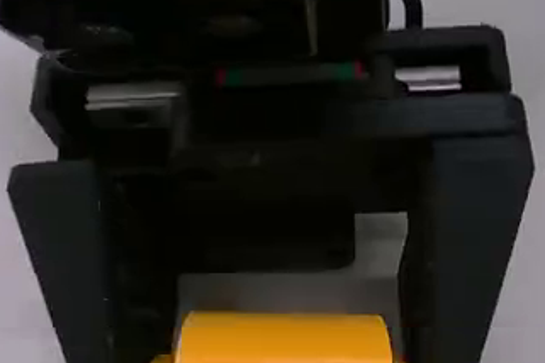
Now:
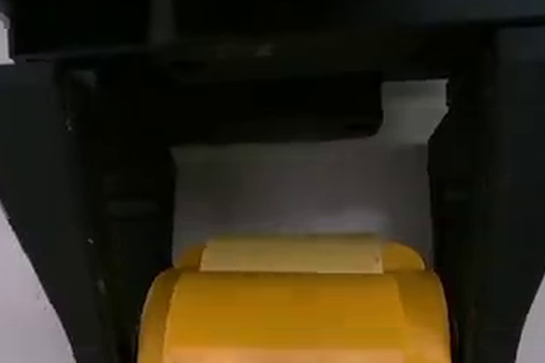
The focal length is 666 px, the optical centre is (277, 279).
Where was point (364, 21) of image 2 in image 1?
[322, 136]
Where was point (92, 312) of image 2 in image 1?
[100, 359]
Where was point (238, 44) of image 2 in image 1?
[233, 152]
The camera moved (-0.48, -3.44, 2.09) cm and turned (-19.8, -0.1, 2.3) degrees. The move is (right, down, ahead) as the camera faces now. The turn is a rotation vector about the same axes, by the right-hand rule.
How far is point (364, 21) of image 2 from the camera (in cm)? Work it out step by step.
Same point in image 1: (322, 136)
Lens distortion: small
Corrected for the turn = (322, 136) rotated by (19.8, 0.1, -2.3) degrees = (318, -138)
Disparity in y = -138 - 21 = -159 px
Pixels from centre = -138 - 279 = -417 px
Depth = (focal length · move down - pixels from centre · move ahead) / disparity = (666 · (-3.44) - (-417) · 2.09) / (-159) = (-2291.04 - (-871.53)) / (-159) = -1419.51 / (-159) = 8.9 cm
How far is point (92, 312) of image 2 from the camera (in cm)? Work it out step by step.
Same point in image 1: (100, 359)
Lens distortion: small
Corrected for the turn = (100, 359) rotated by (19.8, 0.1, -2.3) degrees = (97, 133)
Disparity in y = 133 - 312 = -179 px
Pixels from centre = 133 - 279 = -146 px
Depth = (focal length · move down - pixels from centre · move ahead) / disparity = (666 · (-3.44) - (-146) · 2.09) / (-179) = (-2291.04 - (-305.14)) / (-179) = -1985.9 / (-179) = 11.1 cm
